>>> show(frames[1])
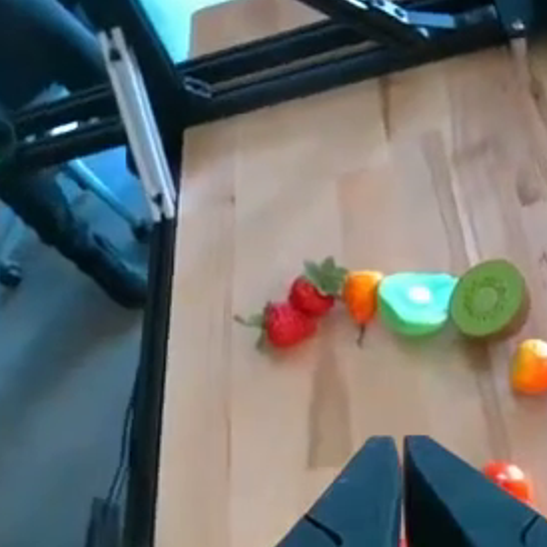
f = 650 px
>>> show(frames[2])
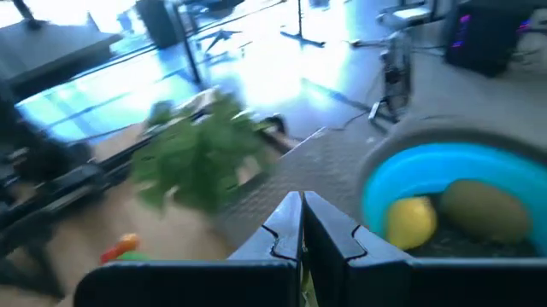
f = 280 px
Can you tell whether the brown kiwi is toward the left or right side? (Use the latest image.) right
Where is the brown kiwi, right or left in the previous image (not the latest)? right
